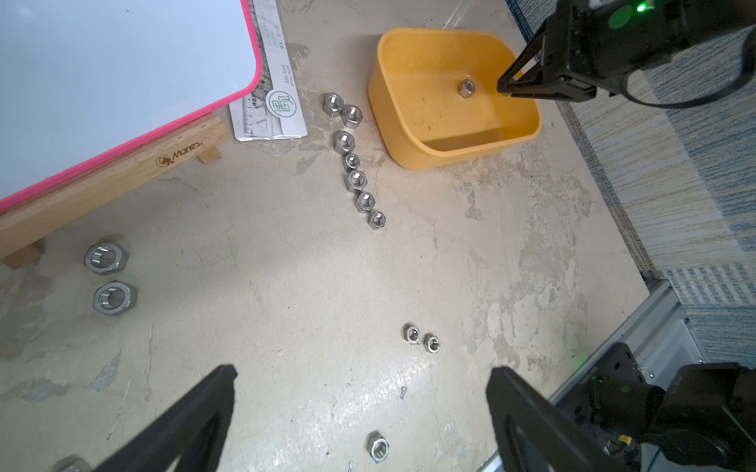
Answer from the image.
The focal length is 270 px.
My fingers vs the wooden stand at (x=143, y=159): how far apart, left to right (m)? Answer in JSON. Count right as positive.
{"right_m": -0.166}
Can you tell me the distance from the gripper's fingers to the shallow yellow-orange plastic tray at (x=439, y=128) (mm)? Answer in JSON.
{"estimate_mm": 361}
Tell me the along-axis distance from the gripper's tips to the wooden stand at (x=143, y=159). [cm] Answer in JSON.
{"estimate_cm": 13.4}
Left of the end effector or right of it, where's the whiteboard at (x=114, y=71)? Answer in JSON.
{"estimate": "left"}
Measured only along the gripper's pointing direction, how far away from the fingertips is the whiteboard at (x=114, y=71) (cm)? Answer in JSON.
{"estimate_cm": 13.5}
